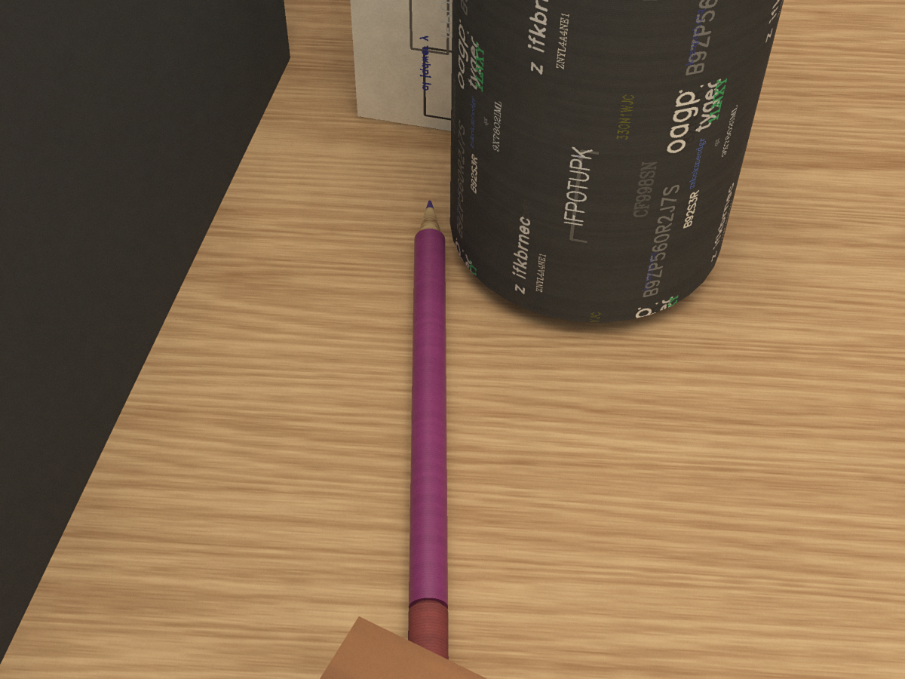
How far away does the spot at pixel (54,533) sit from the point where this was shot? That's 9.8 inches.
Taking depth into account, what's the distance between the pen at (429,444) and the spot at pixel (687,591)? Straight line: 2.4 inches.
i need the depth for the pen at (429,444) It's 10.2 inches away.
